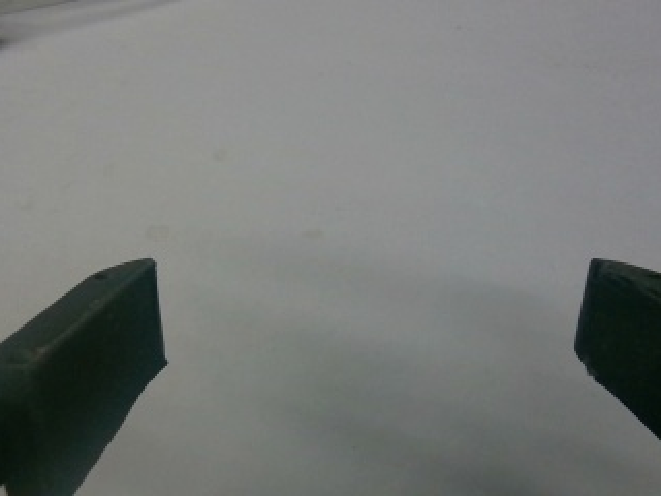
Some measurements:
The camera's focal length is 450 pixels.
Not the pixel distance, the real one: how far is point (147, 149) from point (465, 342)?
about 15.1 cm
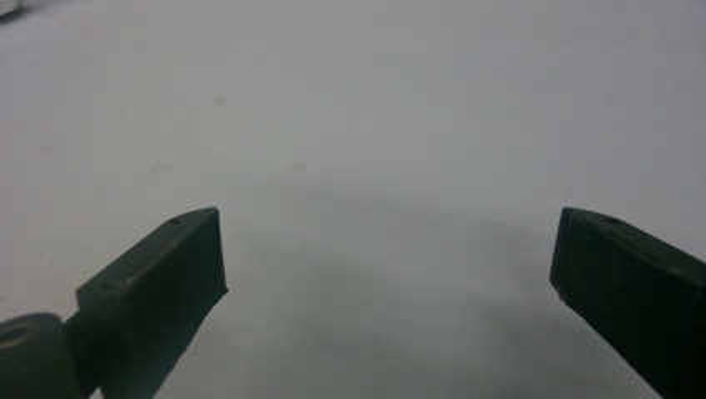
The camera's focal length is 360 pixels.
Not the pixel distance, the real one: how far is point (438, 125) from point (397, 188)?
about 3.8 cm
